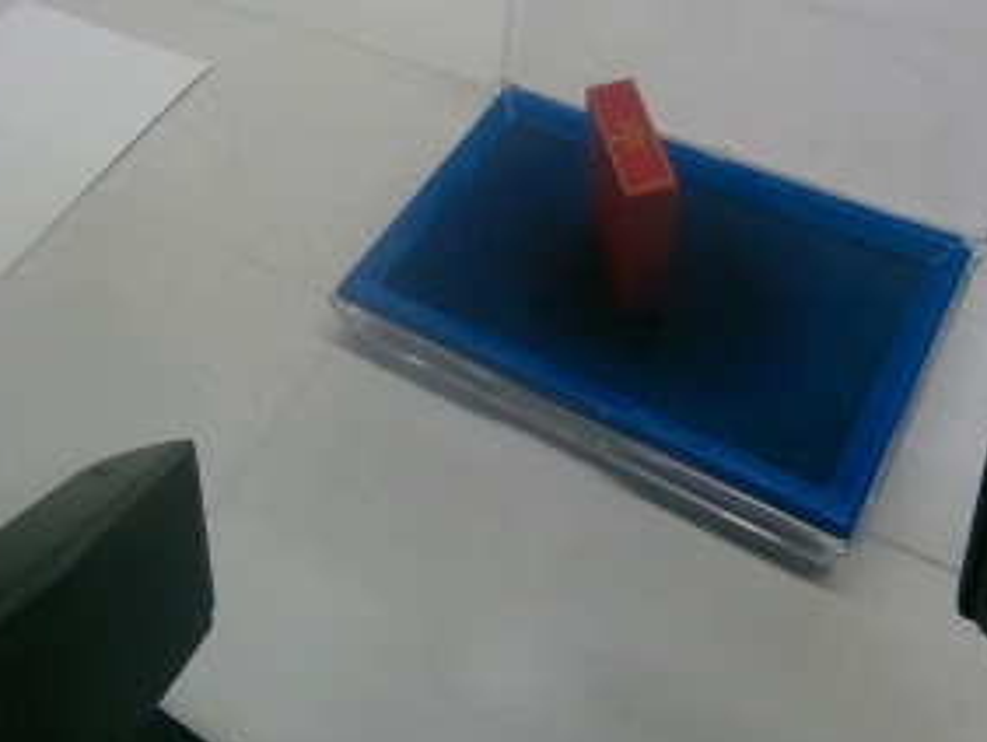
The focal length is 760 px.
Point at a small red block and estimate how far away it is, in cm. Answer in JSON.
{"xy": [631, 176], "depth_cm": 14.5}
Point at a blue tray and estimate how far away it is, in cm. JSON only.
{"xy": [754, 390], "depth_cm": 17.1}
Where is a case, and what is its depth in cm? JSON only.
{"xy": [855, 117], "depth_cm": 22.4}
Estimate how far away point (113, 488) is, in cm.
7.6
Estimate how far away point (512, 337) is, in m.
0.184
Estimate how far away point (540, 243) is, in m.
0.196
